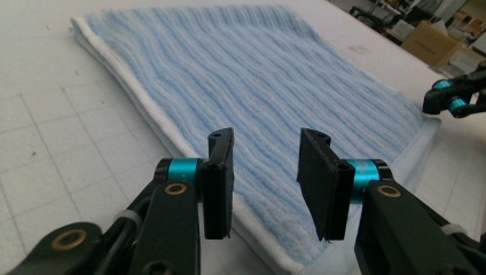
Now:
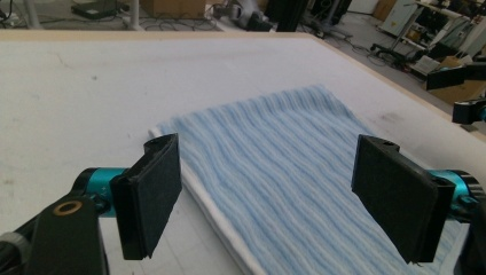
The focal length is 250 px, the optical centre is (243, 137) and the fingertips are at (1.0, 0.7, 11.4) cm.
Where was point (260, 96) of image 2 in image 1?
[216, 6]
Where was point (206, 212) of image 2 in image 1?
[136, 101]
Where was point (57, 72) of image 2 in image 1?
out of view
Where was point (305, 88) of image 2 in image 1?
[268, 6]
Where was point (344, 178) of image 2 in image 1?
[301, 86]
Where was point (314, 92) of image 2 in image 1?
[278, 10]
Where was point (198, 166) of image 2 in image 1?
[130, 55]
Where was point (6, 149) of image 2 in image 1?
out of view
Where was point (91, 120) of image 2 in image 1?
out of view
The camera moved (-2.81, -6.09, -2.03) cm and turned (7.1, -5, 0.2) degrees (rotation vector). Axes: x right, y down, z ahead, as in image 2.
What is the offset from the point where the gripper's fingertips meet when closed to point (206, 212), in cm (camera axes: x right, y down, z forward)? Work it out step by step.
Match in image 1: (136, 101)
Lens distortion: small
With the camera's turn undone = (136, 101) rotated by (-7.1, 5, -0.2) degrees = (162, 133)
Parallax in y = 133 - 212 = -79 px
Pixels from centre = 133 - 137 = -4 px
Depth = (focal length × move down - pixels from centre × move ahead) / parallax = (250 × (-6.09) - (-4) × (-2.03)) / (-79) = (-1522.5 - 8.12) / (-79) = -1530.62 / (-79) = 19.4 cm
Right of the camera = (x - centre x) × depth / focal length = (206 - 243) × 19.4 / 250 = -2.9 cm
Down from the camera = (y - centre y) × depth / focal length = (212 - 137) × 19.4 / 250 = 5.8 cm
From the fingertips = (right, down, depth) - fingertips = (-2.9, 5.8, 19.4) - (1.0, 0.7, 11.4) = (-3.9, 5.1, 8.0) cm
Between the fingers? no
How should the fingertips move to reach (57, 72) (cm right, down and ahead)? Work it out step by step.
Match in image 1: out of view, so can't triangulate
Depth by eye ≈ 26.3 cm
Right of the camera ≈ -19.8 cm
Down from the camera ≈ -6.9 cm
From the fingertips = (right, down, depth) - fingertips = (-19.8, -6.9, 26.3) - (1.0, 0.7, 11.4) = (-20.8, -7.6, 14.9) cm
Between the fingers? no
